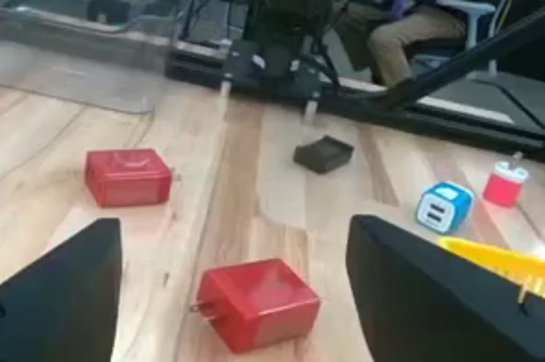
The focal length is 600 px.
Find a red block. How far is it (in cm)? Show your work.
Location: (255, 300)
Endpoints: (204, 316), (309, 290)
Apparent span = √((309 - 204)² + (316 - 290)²) = 108 px
Physical span ≈ 6.5 cm
Distance from the camera = focal length × physical span / apparent span = 600 × 6.5 / 108 = 36.1 cm
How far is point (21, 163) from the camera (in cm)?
49.0
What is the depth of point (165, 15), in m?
0.665
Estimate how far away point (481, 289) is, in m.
0.074
